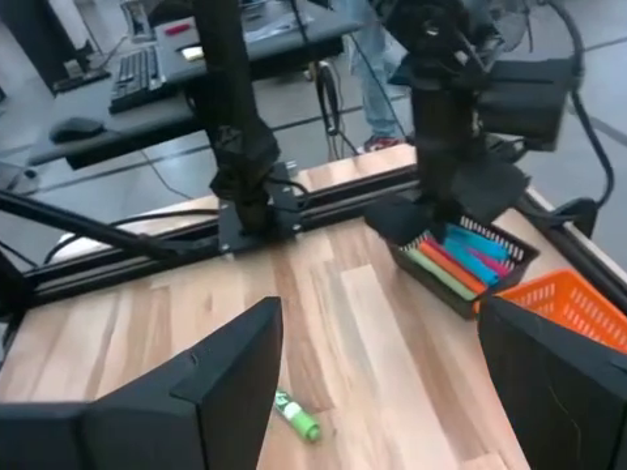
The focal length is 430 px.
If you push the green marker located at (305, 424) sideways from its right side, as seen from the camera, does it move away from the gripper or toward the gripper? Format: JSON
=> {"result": "away from the gripper"}
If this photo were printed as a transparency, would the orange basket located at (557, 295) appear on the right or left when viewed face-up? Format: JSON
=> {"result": "right"}
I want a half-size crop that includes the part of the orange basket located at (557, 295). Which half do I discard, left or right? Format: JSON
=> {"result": "left"}
